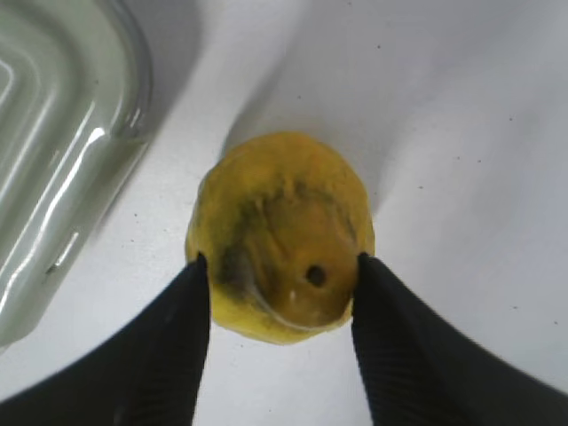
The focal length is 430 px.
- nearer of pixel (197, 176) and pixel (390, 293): pixel (390, 293)
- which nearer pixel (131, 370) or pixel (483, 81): pixel (131, 370)
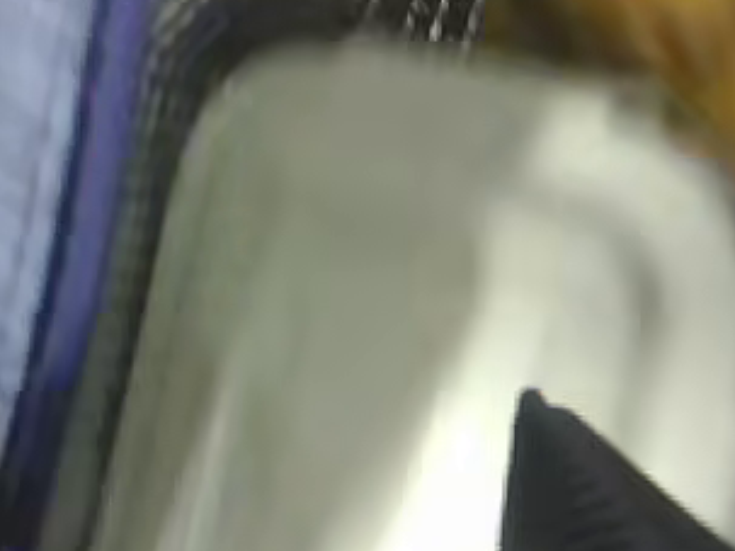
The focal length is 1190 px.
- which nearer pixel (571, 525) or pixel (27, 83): pixel (571, 525)
